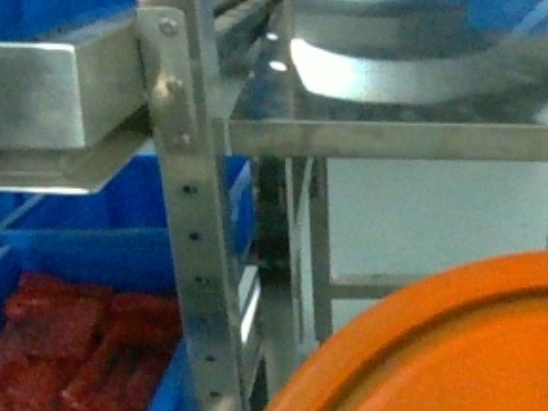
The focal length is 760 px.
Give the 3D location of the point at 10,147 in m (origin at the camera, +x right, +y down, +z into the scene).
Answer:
(-0.174, -0.038, 0.538)

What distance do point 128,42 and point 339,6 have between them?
58.2 cm

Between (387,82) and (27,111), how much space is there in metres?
0.429

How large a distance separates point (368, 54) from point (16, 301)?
634 millimetres

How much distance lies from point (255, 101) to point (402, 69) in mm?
194

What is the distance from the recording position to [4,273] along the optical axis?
46.81 inches

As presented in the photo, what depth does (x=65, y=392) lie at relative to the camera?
0.961 meters

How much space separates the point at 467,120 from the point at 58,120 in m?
0.392

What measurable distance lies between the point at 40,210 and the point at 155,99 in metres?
0.786

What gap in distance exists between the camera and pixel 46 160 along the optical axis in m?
0.566

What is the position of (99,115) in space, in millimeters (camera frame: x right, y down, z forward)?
(-120, -63, 557)

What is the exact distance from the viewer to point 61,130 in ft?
1.743

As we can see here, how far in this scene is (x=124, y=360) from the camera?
1.054m

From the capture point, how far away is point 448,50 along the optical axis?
3.055ft

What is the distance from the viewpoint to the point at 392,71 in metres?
0.871

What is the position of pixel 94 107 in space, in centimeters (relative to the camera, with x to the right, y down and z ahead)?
(-12.2, -6.7, 54.9)

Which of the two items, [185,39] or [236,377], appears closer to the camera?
[185,39]

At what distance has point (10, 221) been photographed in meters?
1.282

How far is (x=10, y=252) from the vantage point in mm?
1211
